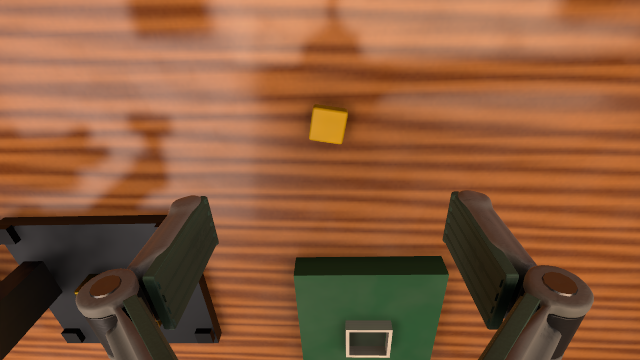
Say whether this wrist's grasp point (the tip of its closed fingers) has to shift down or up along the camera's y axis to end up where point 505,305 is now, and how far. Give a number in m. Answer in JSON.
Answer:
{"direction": "down", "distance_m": 0.021}

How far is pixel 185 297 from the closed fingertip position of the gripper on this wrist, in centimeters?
6.1

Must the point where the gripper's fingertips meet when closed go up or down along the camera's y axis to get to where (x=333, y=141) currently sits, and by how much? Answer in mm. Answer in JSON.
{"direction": "up", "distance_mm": 42}

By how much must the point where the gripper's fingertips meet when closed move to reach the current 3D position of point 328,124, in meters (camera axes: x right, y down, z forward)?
(0.002, -0.053, 0.083)

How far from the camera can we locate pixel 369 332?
310 mm

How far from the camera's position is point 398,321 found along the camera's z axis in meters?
0.302

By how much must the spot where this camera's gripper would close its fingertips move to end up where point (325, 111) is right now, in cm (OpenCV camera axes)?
(0.0, -6.1, 7.9)

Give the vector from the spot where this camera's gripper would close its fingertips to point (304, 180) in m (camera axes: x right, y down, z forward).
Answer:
(-0.016, -0.015, 0.118)

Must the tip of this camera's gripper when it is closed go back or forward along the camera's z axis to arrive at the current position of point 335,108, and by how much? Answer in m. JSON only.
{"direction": "forward", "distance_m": 0.083}

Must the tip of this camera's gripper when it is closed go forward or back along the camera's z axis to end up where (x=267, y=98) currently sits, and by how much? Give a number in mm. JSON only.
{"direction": "forward", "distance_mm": 86}

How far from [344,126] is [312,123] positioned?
0.071ft

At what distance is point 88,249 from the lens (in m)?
0.281

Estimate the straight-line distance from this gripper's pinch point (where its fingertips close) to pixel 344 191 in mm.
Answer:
123

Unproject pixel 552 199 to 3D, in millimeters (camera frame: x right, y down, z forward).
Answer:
(183, 15, 255)

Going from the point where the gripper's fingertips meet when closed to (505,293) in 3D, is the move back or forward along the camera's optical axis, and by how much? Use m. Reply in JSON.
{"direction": "back", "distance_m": 0.043}

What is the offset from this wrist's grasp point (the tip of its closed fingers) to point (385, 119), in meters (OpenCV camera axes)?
(0.042, -0.058, 0.091)

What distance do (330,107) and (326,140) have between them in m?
0.023

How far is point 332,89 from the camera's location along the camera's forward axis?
217mm

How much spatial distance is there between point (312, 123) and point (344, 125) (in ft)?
0.071

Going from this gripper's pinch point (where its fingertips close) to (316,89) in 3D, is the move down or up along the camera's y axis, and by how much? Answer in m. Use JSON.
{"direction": "up", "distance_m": 0.076}
